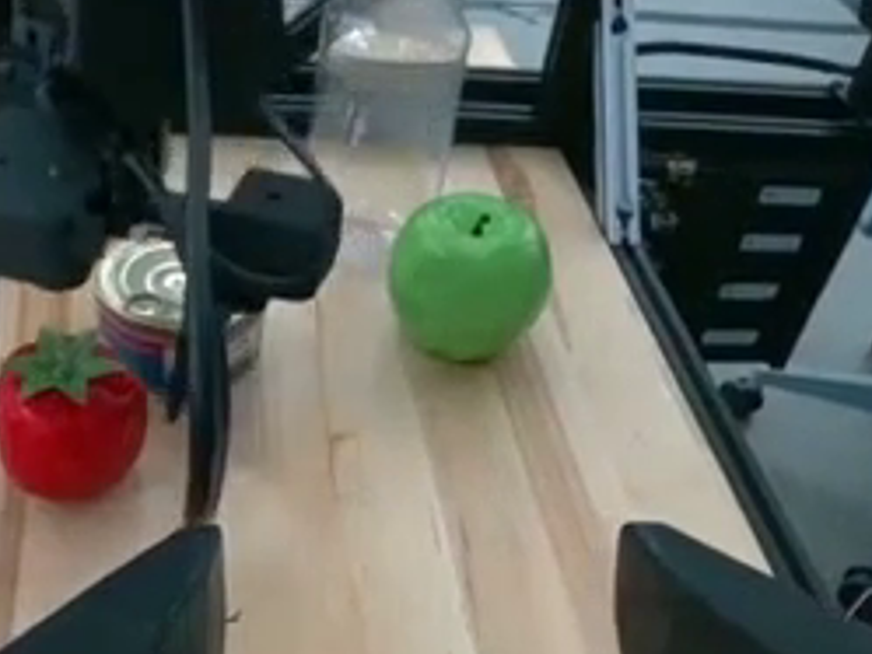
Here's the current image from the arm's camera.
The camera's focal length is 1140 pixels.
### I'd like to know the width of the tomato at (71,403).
Approx. 0.064 meters.

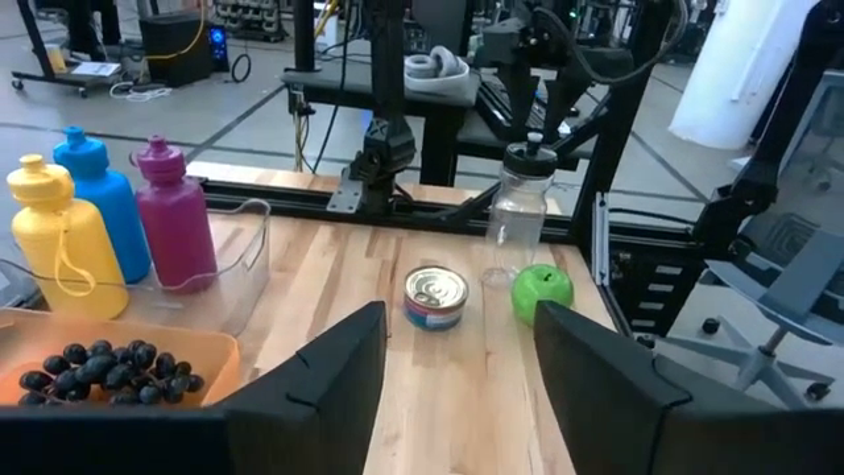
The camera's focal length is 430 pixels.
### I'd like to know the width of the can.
Approx. 0.076 meters.

